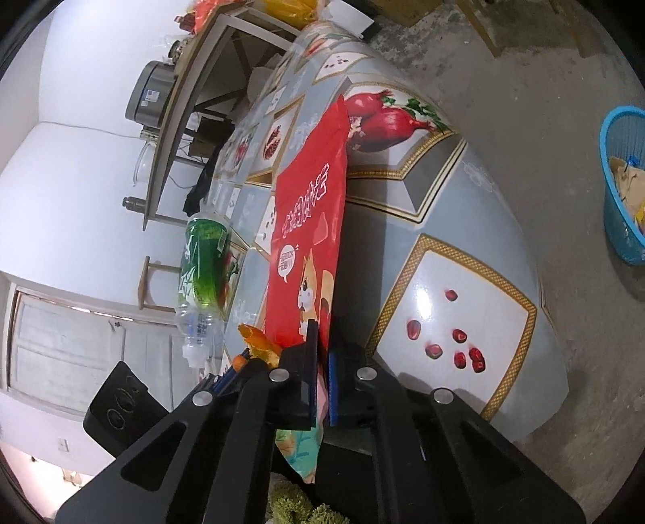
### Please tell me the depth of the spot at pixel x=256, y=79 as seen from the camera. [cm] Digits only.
103.2

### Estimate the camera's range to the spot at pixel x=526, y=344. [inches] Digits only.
2.7

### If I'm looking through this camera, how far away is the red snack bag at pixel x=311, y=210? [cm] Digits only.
14.9

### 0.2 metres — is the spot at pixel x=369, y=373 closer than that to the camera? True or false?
true

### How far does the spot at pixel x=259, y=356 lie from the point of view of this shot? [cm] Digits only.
16.6

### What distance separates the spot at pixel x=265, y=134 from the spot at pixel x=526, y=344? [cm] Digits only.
42.5

